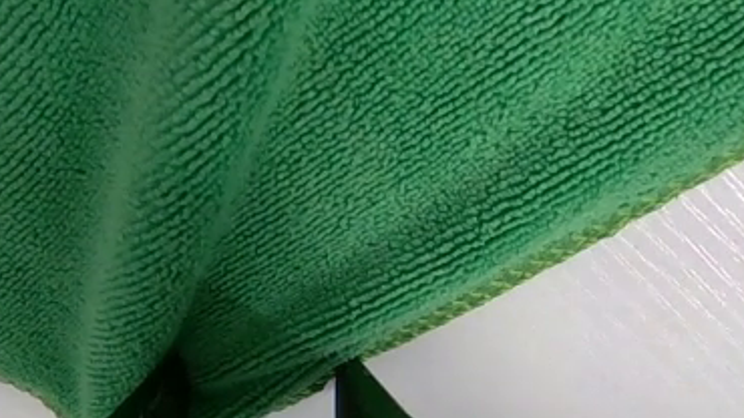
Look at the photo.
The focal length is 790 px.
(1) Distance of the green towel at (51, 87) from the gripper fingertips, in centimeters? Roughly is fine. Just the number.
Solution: 7
